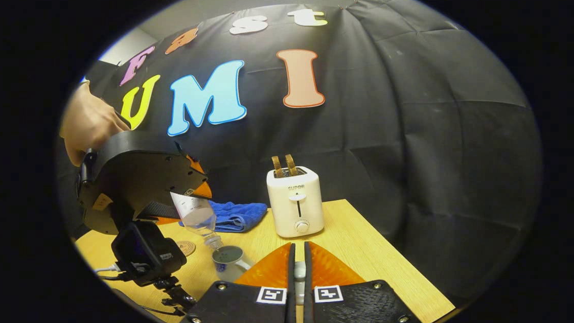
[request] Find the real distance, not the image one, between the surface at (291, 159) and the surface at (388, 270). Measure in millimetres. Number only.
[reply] 369
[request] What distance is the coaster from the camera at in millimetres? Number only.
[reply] 301
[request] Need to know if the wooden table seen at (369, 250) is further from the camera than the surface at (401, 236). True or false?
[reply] False.
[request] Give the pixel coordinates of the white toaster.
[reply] (296, 202)
